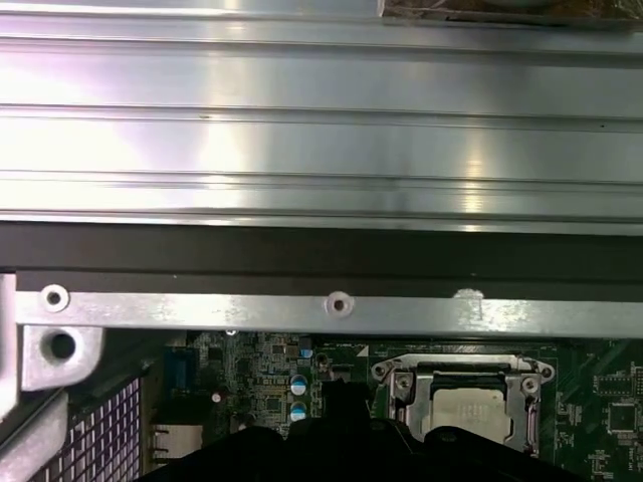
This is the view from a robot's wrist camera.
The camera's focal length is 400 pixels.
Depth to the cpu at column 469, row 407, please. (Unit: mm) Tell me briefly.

That's 216 mm.

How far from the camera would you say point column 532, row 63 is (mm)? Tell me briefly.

Depth: 239 mm.

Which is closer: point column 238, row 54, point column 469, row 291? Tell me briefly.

Going with point column 469, row 291.

